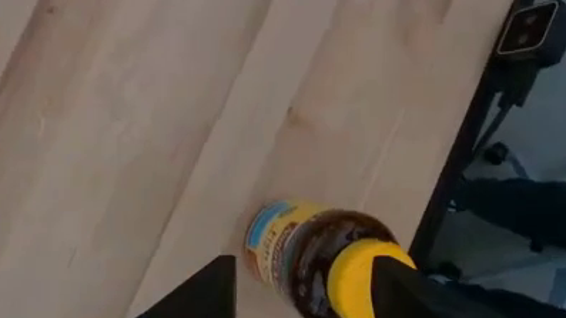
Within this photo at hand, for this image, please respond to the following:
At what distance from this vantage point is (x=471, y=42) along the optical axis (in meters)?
0.42

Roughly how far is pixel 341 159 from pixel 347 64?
0.247 ft

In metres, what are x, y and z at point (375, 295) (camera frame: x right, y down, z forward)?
(0.021, 0.031, 0.102)

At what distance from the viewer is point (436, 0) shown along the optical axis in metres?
0.41

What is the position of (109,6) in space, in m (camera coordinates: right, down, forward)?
(-0.119, -0.103, 0.319)

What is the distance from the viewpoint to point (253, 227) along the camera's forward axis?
13.44 inches

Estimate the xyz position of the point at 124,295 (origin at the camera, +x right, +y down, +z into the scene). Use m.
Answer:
(-0.114, 0.098, 0.320)

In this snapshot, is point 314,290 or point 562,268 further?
point 562,268

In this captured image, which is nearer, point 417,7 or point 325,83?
point 325,83

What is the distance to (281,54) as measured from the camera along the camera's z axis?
0.36m

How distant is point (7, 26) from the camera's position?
29.7 centimetres

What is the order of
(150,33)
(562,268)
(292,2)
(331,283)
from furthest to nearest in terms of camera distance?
(562,268) > (292,2) > (150,33) > (331,283)

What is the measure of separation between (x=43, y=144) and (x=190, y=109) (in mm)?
102

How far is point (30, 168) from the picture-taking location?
0.30 m

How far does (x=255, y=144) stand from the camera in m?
0.35

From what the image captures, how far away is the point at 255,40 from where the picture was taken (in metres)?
0.35

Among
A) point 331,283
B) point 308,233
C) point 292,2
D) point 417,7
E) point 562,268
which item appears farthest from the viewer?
point 562,268

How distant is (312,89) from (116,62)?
0.483ft

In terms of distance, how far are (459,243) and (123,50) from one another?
1.23 metres

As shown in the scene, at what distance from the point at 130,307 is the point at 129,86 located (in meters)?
0.16

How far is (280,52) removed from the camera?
36.0 centimetres

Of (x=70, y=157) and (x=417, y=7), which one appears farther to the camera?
(x=417, y=7)

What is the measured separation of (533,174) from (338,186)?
139.5 centimetres
